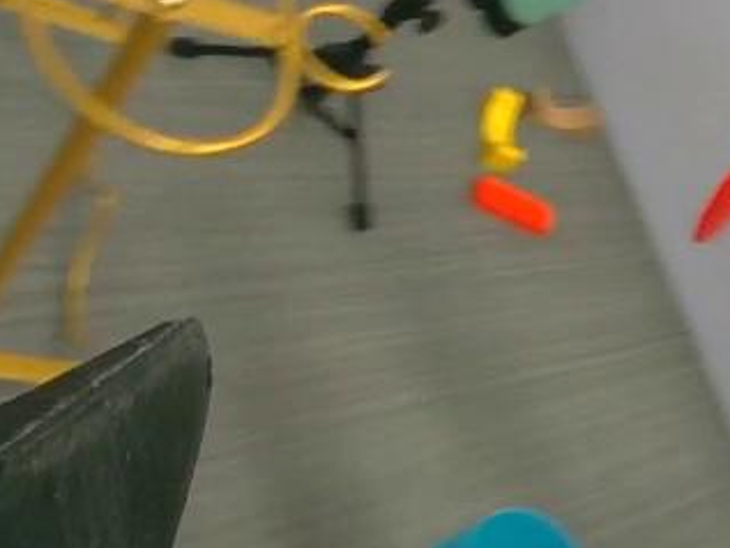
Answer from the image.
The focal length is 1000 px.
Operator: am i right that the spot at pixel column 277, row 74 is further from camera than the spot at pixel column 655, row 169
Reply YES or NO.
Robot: NO
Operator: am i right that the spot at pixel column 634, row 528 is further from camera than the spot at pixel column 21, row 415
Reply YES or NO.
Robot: YES
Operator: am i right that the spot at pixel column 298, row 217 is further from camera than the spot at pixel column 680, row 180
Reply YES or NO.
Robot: NO
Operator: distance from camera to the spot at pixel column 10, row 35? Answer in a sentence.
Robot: That's 67.2 cm.
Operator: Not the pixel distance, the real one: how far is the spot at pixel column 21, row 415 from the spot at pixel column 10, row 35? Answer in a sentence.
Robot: I get 61.6 cm.
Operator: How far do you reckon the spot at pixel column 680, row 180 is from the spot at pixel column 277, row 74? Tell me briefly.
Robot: Estimated: 43.7 cm.
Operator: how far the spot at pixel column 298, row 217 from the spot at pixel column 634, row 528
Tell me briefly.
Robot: Estimated: 36.5 cm.
